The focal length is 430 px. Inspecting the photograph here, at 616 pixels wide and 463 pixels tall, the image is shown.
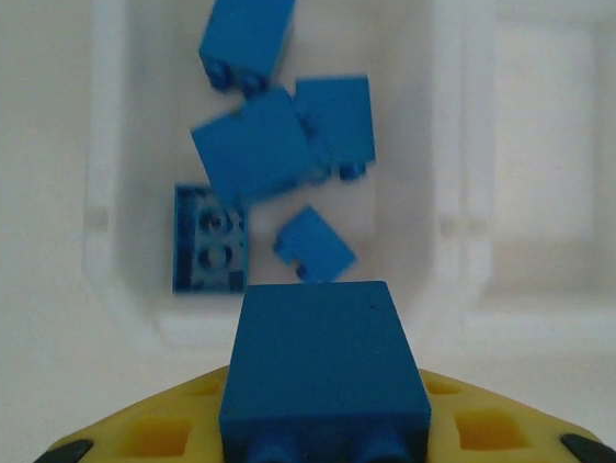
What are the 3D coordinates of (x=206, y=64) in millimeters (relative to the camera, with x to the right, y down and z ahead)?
(-43, -71, 183)

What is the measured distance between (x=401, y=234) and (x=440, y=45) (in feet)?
0.228

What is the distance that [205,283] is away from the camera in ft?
0.616

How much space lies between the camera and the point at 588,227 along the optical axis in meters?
0.224

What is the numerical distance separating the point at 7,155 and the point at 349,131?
16.1 centimetres

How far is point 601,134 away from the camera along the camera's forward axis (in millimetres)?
222

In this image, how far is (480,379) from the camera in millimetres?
224

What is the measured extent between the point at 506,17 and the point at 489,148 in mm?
119

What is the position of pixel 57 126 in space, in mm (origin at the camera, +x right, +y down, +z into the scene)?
(-119, -50, 207)

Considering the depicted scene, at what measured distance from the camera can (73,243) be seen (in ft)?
0.679

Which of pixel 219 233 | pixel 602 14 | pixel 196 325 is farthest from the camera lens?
pixel 602 14

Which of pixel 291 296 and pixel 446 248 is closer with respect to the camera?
pixel 291 296

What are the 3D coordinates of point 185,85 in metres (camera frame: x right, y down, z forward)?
(-0.058, -0.070, 0.207)

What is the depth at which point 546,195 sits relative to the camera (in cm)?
22.3

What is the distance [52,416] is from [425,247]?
191 mm

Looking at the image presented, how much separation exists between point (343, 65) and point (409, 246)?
10.5 centimetres

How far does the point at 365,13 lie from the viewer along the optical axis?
0.214 m

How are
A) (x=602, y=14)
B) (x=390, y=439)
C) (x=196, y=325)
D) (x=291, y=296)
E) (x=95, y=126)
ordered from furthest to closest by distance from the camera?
(x=602, y=14) → (x=196, y=325) → (x=95, y=126) → (x=291, y=296) → (x=390, y=439)

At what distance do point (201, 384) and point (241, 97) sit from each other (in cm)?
15.7

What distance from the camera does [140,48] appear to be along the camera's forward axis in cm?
15.2

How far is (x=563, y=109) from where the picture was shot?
224mm

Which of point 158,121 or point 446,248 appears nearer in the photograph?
point 446,248

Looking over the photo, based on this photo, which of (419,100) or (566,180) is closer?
(419,100)
